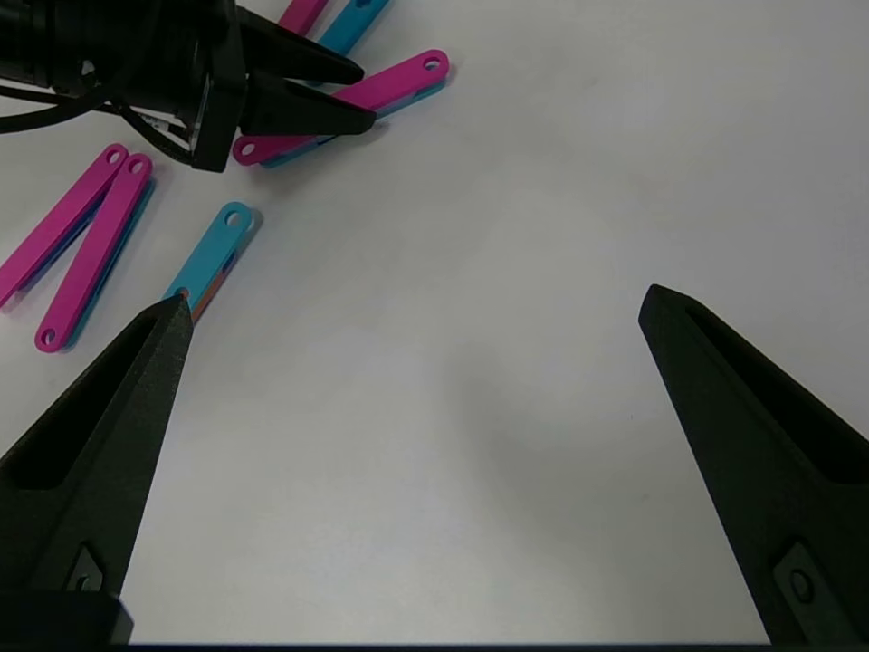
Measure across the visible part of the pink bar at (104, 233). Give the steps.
Actual size: about 12.9 cm
Endpoints: (45, 351), (144, 156)
Size in pixels = sqrt((144 - 45)^2 + (351 - 156)^2) = 219 px
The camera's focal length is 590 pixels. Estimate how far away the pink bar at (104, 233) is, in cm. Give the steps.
Distance = focal length * actual size / size in pixels = 590 * 12.9 / 219 = 34.8 cm
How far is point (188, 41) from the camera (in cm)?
24.8
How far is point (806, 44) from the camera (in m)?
0.282
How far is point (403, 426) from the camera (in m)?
0.273
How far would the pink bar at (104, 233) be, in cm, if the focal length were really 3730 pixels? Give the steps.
Distance = focal length * actual size / size in pixels = 3730 * 12.9 / 219 = 219.7 cm
